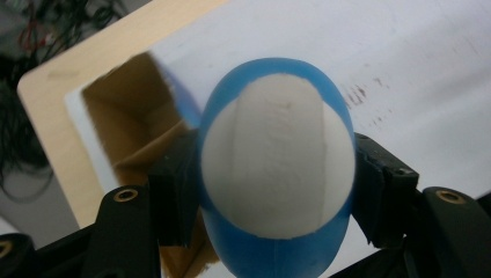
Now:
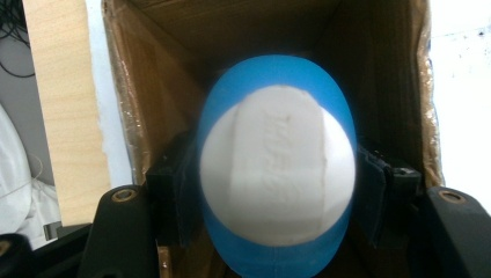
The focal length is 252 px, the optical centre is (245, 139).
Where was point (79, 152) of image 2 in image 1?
hidden
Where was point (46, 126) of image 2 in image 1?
[80, 224]
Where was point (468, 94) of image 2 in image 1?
hidden
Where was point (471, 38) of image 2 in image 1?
hidden
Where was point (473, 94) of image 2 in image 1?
hidden
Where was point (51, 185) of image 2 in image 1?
out of view
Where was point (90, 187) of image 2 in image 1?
hidden
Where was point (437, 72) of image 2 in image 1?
hidden
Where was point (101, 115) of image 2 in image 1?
hidden
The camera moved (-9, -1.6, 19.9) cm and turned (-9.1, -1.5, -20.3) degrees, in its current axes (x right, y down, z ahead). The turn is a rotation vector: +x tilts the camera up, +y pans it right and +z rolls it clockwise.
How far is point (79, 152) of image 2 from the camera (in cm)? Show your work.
In image 1: hidden, so can't triangulate
Estimated depth ≈ 28.7 cm
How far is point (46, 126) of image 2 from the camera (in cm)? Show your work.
In image 1: (80, 224)
Lens distortion: small
Corrected for the turn = (80, 224) rotated by (9.1, 1.5, 20.3) degrees = (81, 123)
Shift in x = 81 − 46 = 35 px
Pixels from centre = 81 − 245 = -164 px
Depth = (focal length × move right − pixels from centre × move ahead) / shift = (252 × (-9) − (-164) × 19.9) / 35 = (-2268 − (-3263.6)) / 35 = 995.6 / 35 = 28.4 cm
